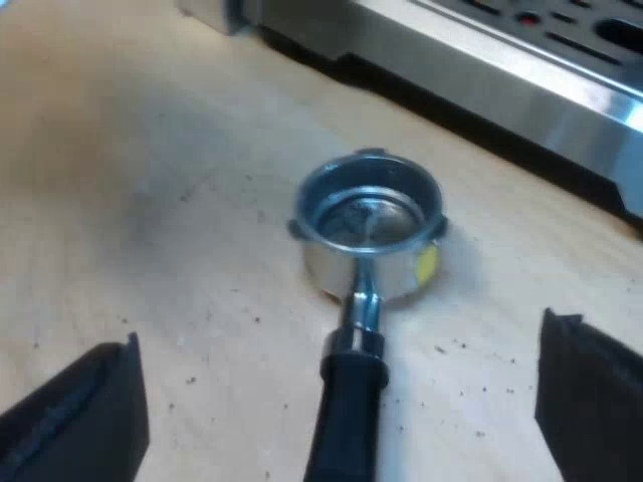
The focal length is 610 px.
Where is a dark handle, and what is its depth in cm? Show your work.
Location: (356, 376)
Endpoints: (318, 414), (377, 422)
Apparent span = sqrt((377 - 318)^2 + (422 - 414)^2) = 60 px
Physical span ≈ 2.0 cm
Distance = focal length * physical span / apparent span = 610 * 2.0 / 60 = 20.3 cm
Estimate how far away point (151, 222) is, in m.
0.29
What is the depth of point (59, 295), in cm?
26.9
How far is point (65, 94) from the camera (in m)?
0.35
